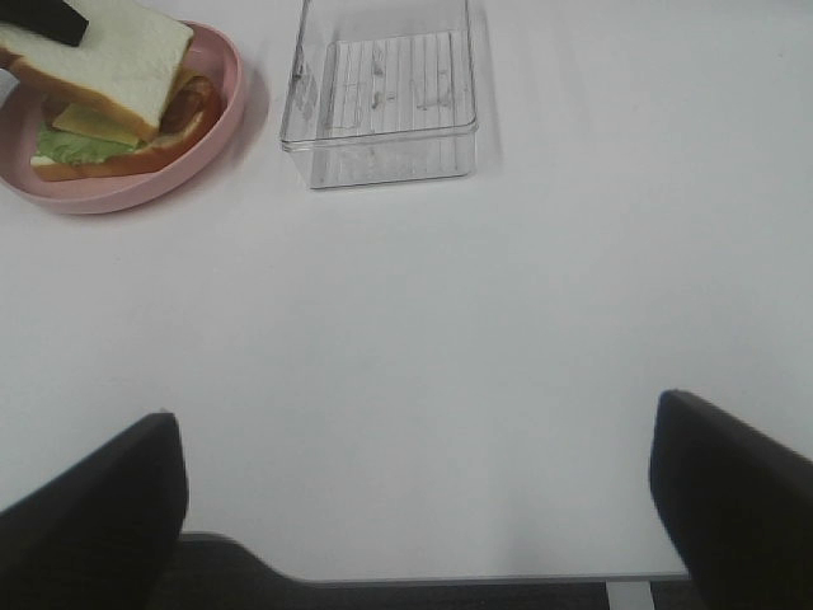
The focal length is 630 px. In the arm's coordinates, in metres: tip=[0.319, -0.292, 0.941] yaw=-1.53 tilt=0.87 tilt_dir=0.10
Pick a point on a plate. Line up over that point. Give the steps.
Plate: at (135, 192)
Going straight down, the gripper lands at: (430, 559)
Gap right in the image ≈ -0.198 m
Gap up in the image ≈ 0.239 m
Image right, in the arm's axes = (cos(yaw), sin(yaw)) = (cos(-1.53), sin(-1.53)) = (0.041, -0.999)
Image up, in the arm's axes = (-sin(yaw), cos(yaw)) = (0.999, 0.041)
Move = gap right × image right + gap up × image up = -0.198 × (0.041, -0.999) + 0.239 × (0.999, 0.041) = (0.231, 0.208) m
Goal = tip + move = (0.319, -0.292) + (0.231, 0.208) = (0.550, -0.084) m
Length of the move = √(0.231² + 0.208²) = 0.311 m
Lined up to begin with (within 0.02 m)? 0.311 ≥ 0.02, so no
